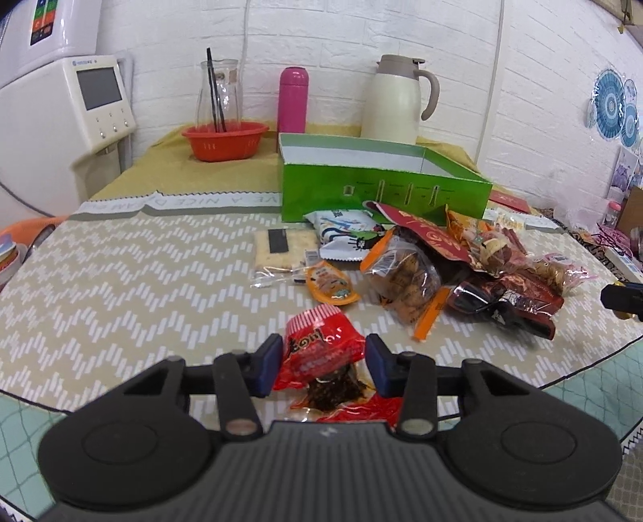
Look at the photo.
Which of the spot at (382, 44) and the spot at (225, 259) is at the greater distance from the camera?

the spot at (382, 44)

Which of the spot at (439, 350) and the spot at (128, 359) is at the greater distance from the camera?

the spot at (439, 350)

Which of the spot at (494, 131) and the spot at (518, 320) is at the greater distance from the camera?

the spot at (494, 131)

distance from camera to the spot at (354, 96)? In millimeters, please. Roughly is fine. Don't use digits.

six hundred fifty-two millimetres

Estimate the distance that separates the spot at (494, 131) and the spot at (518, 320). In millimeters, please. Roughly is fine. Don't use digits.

seven hundred seventy-seven millimetres

